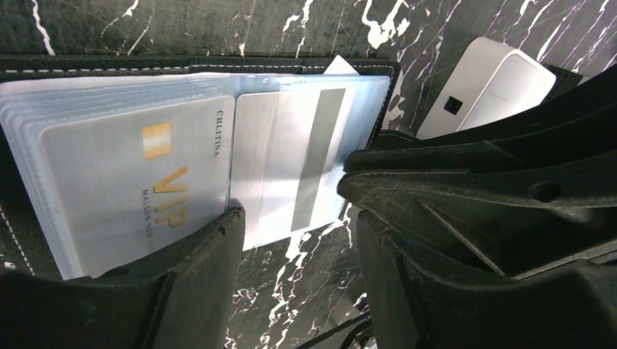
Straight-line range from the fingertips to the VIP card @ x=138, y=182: 7.0 cm.
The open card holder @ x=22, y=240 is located 10.3 cm from the end effector's fingertips.
